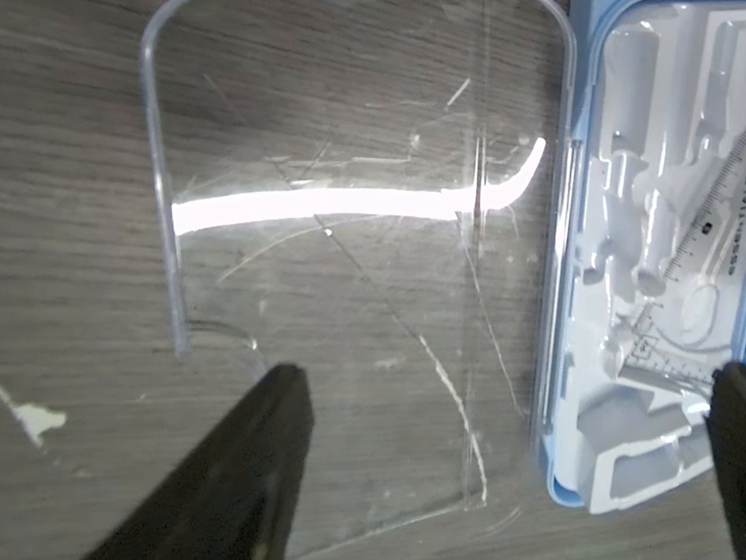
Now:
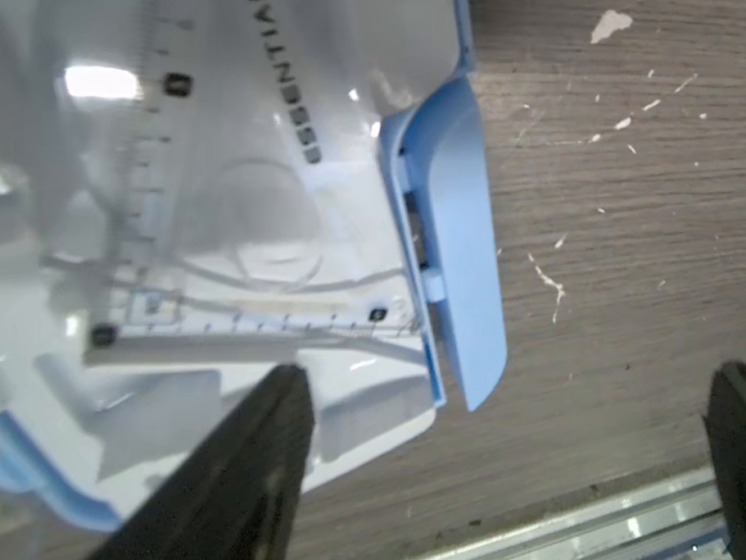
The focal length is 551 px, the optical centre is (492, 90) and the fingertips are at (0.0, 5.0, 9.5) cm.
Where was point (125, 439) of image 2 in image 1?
[601, 433]
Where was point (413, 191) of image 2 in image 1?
out of view
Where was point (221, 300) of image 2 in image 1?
[663, 350]
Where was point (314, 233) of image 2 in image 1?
[712, 315]
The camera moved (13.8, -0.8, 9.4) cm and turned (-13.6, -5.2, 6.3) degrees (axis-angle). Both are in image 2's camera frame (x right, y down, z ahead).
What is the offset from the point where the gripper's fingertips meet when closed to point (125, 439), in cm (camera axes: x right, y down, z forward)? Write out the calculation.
In image 1: (601, 433)
Lens distortion: small
With the camera's turn undone = (601, 433) rotated by (13.6, 5.2, -6.3) degrees = (667, 263)
Disparity in x = 667 − 125 = 542 px
Pixels from centre = 667 − 492 = 175 px
Depth = (focal length × move right − pixels from centre × move ahead) / disparity = (551 × 13.8 − 175 × 9.4) / 542 = (7603.8 − 1645) / 542 = 5958.8 / 542 = 11.0 cm
Right of the camera ≈ -7.4 cm
Down from the camera ≈ 6.6 cm
Offset = (right, down, depth) − fingertips = (-7.4, 6.6, 11.0) − (0.0, 5.0, 9.5) = (-7.4, 1.6, 1.5) cm
If I closed now, would that point be between the fingertips? no
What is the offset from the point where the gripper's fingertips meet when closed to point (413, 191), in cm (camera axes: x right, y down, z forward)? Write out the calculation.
In image 1: out of view, so can't triangulate
Estimated depth ≈ 11.0 cm
Right of the camera = (x − centre x) × depth / focal length = (413 − 492) × 11.0 / 551 = -1.6 cm
Down from the camera = (y − centre y) × depth / focal length = (191 − 90) × 11.0 / 551 = 2.0 cm
Offset = (right, down, depth) − fingertips = (-1.6, 2.0, 11.0) − (0.0, 5.0, 9.5) = (-1.6, -3.0, 1.5) cm
If I closed now, would that point be between the fingertips? no
